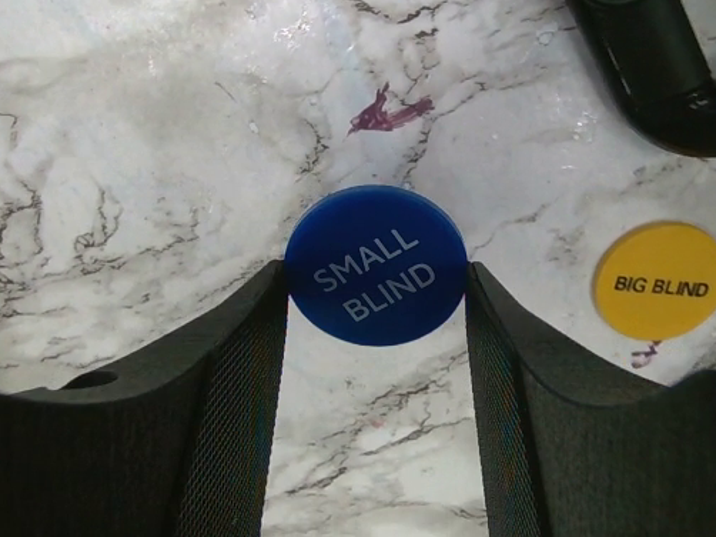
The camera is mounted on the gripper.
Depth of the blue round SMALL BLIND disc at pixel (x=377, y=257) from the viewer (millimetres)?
approx. 144 millimetres
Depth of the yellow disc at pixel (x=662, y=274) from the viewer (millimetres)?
approx. 200 millimetres
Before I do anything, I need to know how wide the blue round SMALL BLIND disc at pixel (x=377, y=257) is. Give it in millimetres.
approx. 47 millimetres
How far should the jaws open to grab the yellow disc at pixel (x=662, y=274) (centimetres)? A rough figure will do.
approx. 5 centimetres
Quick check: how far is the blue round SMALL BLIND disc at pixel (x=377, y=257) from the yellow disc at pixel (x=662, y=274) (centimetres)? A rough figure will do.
approx. 12 centimetres
